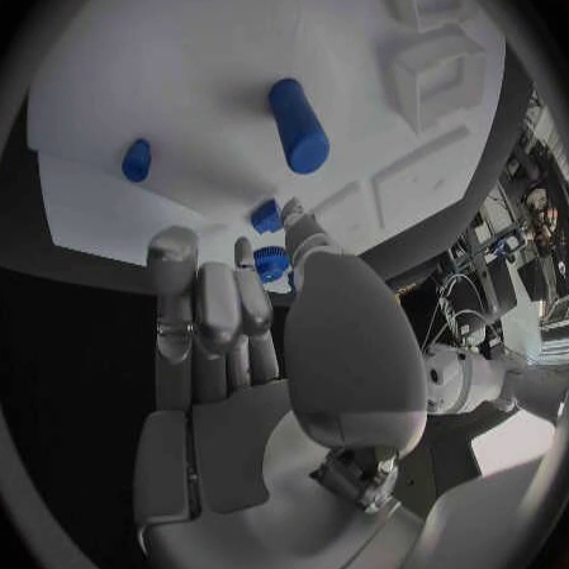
Not the pixel distance, the real one: how far is the spot at pixel (284,103) from the spot at pixel (332,179)? (in inches)
Answer: 3.4 in
Measure the spot at pixel (340,199) to the spot at pixel (317,199), straight line. (in inches)
Answer: 0.8 in
Let me know the depth of the spot at pixel (380,240). (in inches)
Answer: 10.1 in
The spot at pixel (351,231): how much farther than the spot at pixel (284,103)? (in inches)
Answer: 5.9 in
